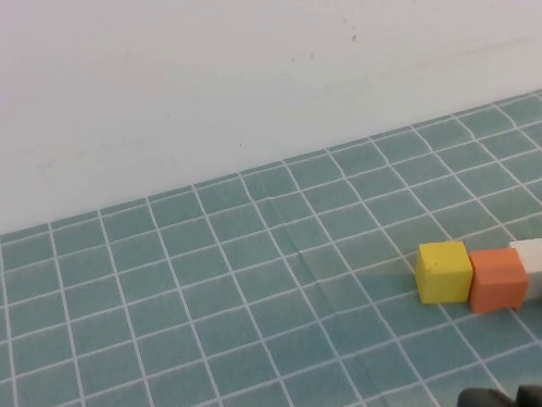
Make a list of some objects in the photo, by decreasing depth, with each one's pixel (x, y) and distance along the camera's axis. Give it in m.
yellow cube: [443, 270], 0.512 m
orange cube: [501, 280], 0.502 m

